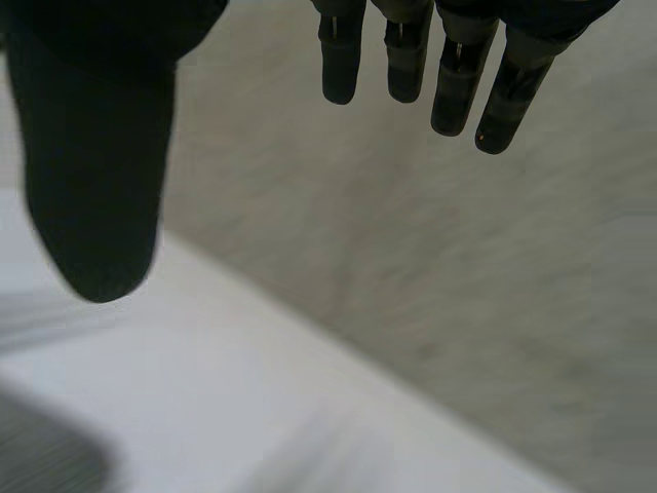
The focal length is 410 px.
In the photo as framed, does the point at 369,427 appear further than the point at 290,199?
No

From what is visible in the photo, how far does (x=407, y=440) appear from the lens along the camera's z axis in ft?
1.764

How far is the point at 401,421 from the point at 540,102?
1.615 feet

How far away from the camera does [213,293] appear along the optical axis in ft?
2.273

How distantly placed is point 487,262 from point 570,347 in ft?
0.533

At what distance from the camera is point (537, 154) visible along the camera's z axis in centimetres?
57.3

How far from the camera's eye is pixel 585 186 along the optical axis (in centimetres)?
55.1

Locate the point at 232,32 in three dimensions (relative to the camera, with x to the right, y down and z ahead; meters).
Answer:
(-0.178, -0.407, 0.776)

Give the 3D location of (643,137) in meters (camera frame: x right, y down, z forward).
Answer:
(0.415, -0.138, 0.523)

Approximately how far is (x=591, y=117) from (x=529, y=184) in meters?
0.115

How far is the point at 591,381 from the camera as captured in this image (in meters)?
0.558

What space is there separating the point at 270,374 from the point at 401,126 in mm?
427

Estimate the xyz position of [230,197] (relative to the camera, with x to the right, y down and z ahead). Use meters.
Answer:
(-0.184, -0.089, 0.791)

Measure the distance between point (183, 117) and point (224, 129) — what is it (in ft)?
0.364

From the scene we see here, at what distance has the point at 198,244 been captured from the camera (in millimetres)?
827

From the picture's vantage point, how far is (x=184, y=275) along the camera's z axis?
710 millimetres

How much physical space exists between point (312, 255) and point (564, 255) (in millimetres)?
392

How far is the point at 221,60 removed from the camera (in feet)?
2.590

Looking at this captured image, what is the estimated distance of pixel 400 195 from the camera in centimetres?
65.5
